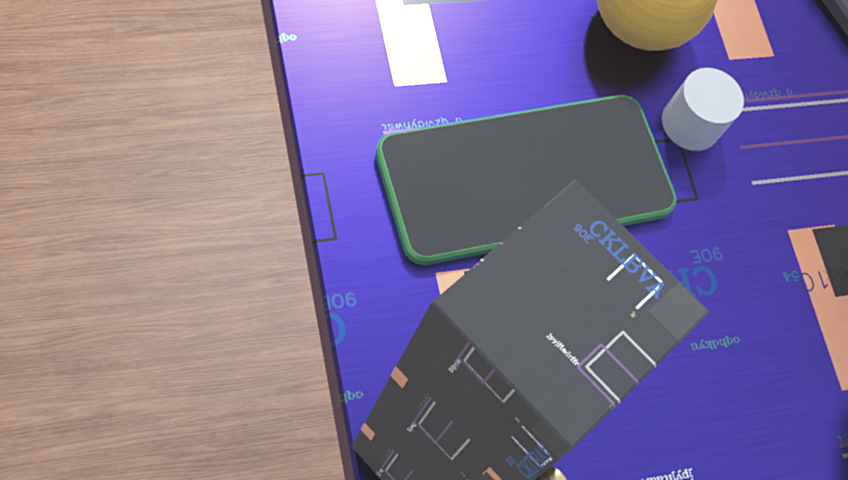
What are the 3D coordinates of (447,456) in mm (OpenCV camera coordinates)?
(9, 81, 446)

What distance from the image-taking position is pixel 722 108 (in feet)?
2.013

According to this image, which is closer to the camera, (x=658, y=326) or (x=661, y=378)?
(x=658, y=326)

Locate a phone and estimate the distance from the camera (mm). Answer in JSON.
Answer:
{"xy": [517, 173], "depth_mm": 600}

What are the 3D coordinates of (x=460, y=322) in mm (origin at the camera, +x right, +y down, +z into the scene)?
(11, 26, 368)

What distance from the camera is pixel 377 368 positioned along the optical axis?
1.816 feet

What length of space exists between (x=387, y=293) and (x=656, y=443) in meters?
0.147

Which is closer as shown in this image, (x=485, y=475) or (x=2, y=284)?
(x=485, y=475)

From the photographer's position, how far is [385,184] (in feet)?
1.930

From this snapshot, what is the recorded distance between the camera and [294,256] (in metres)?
1.415

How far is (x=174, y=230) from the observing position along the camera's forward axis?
139.9 cm

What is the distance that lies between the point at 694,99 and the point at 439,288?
0.167 metres

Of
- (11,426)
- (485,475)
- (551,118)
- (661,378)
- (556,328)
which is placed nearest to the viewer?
(556,328)

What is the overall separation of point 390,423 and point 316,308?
124 millimetres

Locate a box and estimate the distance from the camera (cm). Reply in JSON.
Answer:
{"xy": [528, 350], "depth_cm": 36.9}

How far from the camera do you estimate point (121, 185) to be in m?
1.409

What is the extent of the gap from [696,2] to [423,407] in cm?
29.2

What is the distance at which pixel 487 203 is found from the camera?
23.23 inches

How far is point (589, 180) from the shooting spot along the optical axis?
60.7 cm
